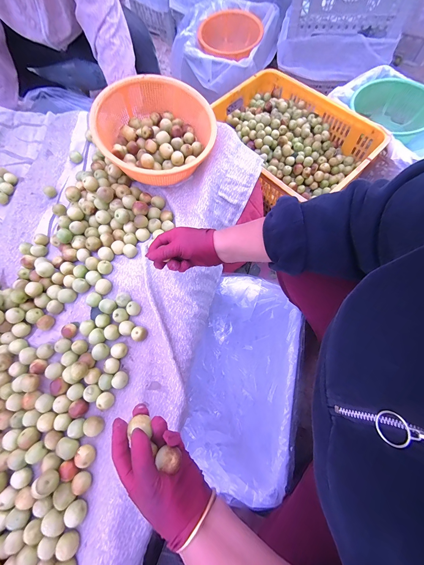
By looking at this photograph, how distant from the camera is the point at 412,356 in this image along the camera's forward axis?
0.187 metres

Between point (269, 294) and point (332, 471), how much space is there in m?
0.390

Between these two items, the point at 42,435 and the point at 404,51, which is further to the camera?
the point at 404,51

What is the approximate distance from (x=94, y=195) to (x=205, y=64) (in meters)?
0.873

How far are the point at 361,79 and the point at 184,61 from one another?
2.338ft

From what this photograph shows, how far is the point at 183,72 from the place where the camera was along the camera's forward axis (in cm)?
103.3

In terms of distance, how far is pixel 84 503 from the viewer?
372 mm

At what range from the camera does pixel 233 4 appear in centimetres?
108.4

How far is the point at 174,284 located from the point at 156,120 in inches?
17.52

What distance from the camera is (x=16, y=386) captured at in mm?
436

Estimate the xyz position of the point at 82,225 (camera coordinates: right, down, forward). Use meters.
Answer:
(-0.292, -0.129, 0.535)

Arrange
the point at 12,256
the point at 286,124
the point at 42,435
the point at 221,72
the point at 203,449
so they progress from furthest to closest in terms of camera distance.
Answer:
the point at 221,72 → the point at 286,124 → the point at 12,256 → the point at 203,449 → the point at 42,435

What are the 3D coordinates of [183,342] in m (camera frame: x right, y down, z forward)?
(-0.054, 0.115, 0.457)

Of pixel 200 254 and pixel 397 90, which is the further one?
pixel 397 90

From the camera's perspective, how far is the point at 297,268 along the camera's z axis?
34.1 cm

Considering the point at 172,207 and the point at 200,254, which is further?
the point at 172,207

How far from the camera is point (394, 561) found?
15.6cm

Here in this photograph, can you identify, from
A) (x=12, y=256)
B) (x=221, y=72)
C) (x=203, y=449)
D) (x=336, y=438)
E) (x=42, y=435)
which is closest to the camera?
(x=336, y=438)

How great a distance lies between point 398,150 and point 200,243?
781mm

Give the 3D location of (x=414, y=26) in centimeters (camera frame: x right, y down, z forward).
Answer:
(96.6, -121.7, 113.3)

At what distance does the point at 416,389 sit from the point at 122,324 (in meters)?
0.426

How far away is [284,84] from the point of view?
884mm

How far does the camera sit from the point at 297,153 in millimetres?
824
